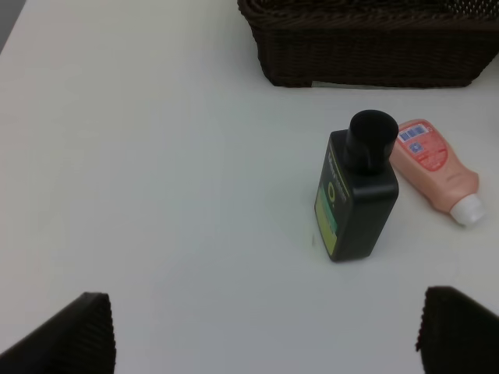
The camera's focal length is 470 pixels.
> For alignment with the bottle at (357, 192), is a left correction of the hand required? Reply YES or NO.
NO
